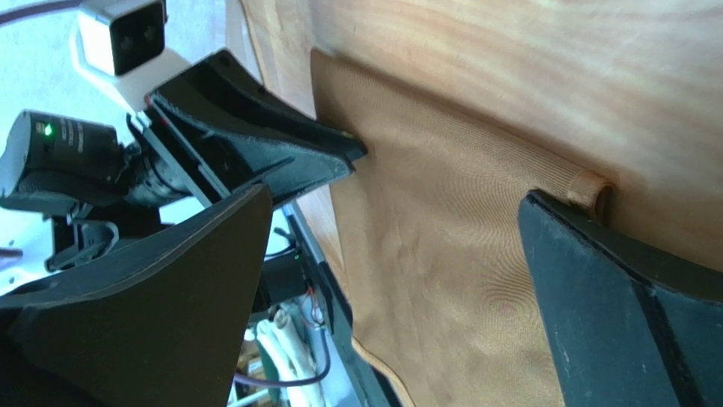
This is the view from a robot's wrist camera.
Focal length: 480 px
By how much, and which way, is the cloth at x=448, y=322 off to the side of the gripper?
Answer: right by 2.5 cm
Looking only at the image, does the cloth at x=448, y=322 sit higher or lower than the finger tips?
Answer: lower
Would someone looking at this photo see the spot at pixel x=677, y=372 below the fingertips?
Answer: yes
